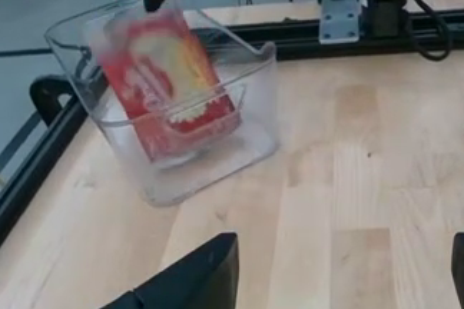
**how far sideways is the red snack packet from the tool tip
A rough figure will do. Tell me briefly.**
15 centimeters to the left or so.

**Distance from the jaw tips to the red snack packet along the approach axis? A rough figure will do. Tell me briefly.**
Roughly 35 centimeters ahead of the tips.

